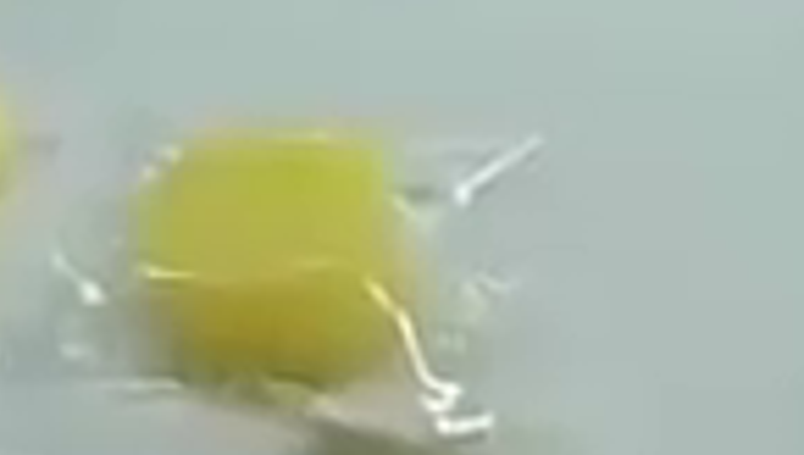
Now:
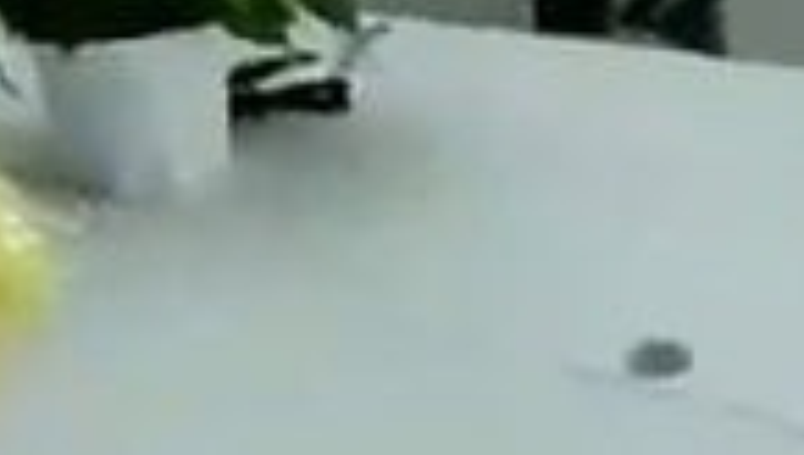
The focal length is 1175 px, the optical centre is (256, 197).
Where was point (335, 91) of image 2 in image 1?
out of view
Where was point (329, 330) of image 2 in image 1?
out of view
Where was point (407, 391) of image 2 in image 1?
out of view
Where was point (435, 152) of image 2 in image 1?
out of view
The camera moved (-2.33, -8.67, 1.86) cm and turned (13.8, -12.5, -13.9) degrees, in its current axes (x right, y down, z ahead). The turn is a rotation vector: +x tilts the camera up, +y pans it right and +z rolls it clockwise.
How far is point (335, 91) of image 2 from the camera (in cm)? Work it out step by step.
Same point in image 1: out of view, so can't triangulate
Depth by eye: about 106.0 cm
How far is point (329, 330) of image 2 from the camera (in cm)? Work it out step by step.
Same point in image 1: out of view, so can't triangulate
Depth by eye: about 67.2 cm
